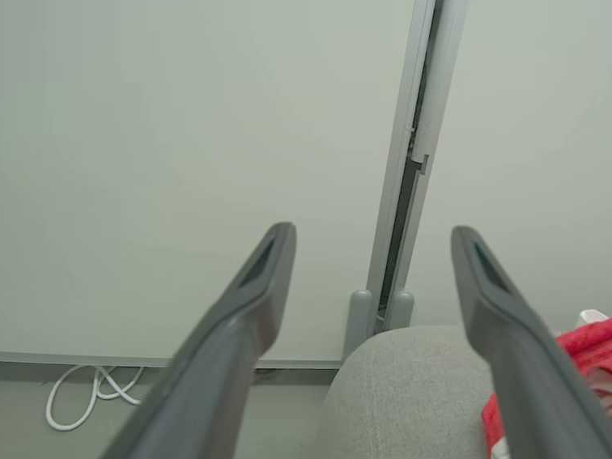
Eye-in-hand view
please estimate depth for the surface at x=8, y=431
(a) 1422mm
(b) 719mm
(b) 719mm

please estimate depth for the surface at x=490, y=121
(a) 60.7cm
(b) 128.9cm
(a) 60.7cm

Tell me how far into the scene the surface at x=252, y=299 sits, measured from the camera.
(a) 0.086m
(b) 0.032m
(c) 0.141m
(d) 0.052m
(a) 0.086m

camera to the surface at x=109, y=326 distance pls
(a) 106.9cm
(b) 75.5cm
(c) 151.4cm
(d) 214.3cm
(b) 75.5cm

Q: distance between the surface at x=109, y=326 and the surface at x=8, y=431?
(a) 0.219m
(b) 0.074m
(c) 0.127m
(a) 0.219m

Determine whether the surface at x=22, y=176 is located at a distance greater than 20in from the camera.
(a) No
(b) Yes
(b) Yes

